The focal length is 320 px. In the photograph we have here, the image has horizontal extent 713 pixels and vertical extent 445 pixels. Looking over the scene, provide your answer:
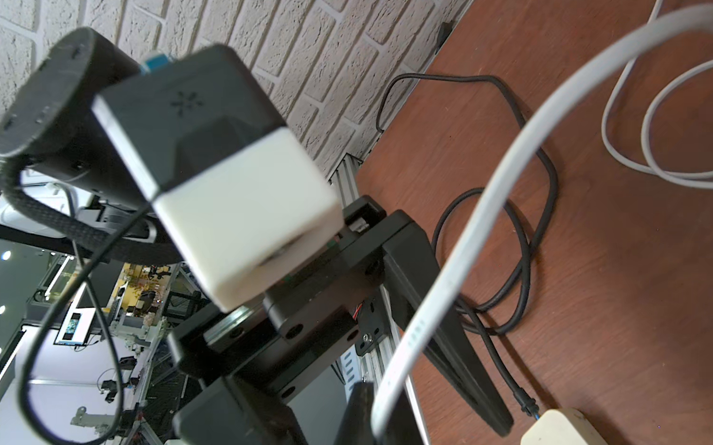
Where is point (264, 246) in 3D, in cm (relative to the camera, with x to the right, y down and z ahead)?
(-1.8, 0.5, 6.6)

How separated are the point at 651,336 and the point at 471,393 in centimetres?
17.2

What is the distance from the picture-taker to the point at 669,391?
0.187 metres

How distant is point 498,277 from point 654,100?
186 millimetres

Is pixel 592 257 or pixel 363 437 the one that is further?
pixel 592 257

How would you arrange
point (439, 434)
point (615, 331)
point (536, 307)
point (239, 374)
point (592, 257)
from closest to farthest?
point (239, 374) → point (615, 331) → point (592, 257) → point (536, 307) → point (439, 434)

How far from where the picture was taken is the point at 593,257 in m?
0.242

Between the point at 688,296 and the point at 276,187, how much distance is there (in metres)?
0.267

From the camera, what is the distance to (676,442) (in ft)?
0.587

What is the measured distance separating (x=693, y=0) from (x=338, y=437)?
37.4 cm

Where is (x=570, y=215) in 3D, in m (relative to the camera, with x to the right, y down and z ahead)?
(0.189, -0.006, 0.267)

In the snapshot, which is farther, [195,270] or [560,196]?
[560,196]

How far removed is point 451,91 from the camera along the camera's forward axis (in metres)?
0.455

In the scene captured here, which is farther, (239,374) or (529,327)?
(529,327)

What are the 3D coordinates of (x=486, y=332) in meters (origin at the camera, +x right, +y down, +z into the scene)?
(0.123, 0.097, 0.292)

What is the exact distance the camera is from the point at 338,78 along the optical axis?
59.1cm

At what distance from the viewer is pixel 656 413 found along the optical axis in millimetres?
190

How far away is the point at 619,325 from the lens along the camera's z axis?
0.217m

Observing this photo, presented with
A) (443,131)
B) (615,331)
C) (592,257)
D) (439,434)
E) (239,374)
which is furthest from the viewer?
(443,131)

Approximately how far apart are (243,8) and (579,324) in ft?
1.906

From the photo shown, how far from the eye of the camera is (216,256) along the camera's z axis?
0.064 m

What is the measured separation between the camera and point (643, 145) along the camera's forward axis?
0.231 metres

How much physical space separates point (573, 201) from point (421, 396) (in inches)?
9.84
